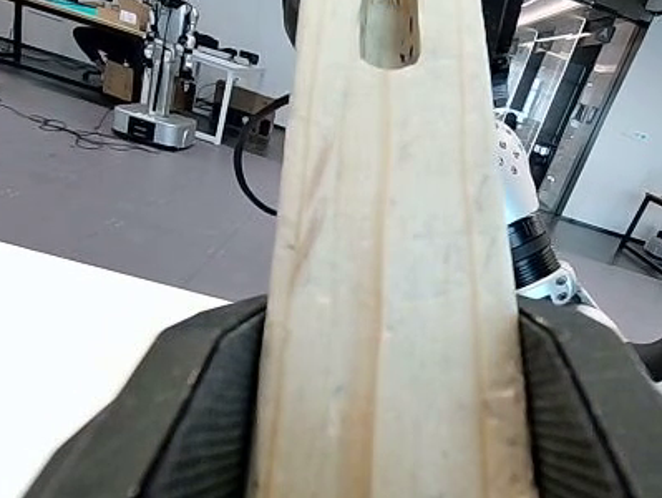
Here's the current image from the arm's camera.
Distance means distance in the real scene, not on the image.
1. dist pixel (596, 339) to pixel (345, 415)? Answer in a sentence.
I'd say 36 mm.
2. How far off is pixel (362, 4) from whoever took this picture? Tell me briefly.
Somewhere near 101 mm.
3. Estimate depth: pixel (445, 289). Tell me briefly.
Somewhere near 77 mm.
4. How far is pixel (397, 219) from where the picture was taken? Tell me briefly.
Looks like 82 mm.
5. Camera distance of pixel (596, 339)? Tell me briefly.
Maybe 64 mm.
